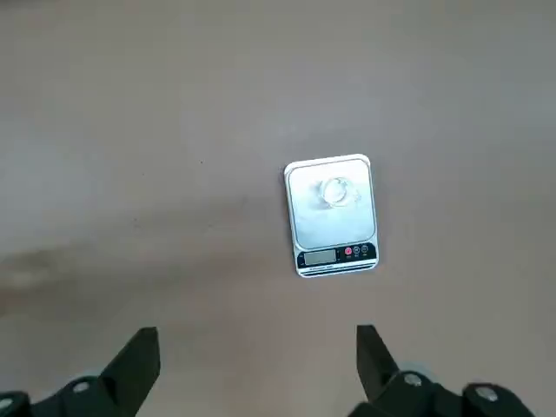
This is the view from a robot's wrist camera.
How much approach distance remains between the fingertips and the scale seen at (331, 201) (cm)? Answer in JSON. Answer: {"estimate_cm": 41.0}
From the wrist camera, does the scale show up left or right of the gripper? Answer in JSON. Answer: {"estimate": "right"}
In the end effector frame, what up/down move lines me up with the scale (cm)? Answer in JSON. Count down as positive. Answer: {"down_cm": -2.1}
